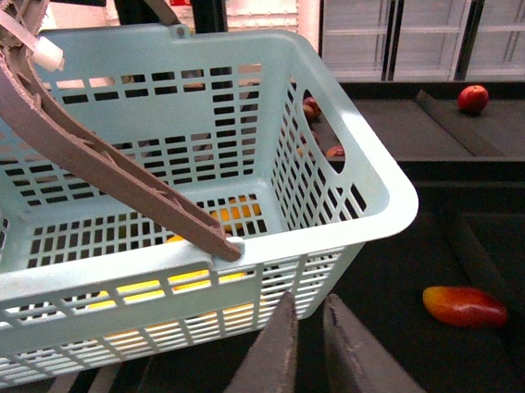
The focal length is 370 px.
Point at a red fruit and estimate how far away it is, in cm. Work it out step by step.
Location: (457, 306)
Endpoints: (464, 287), (464, 326)
Size in the image = 326 - 287 = 39 px
True size: about 6.3 cm
Distance from the camera = focal length * true size / size in the image = 370 * 6.3 / 39 = 59.8 cm
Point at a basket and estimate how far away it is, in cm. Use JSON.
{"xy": [83, 290], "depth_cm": 17.5}
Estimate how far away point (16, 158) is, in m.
0.404
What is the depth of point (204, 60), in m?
0.383
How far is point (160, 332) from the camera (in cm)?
29.1
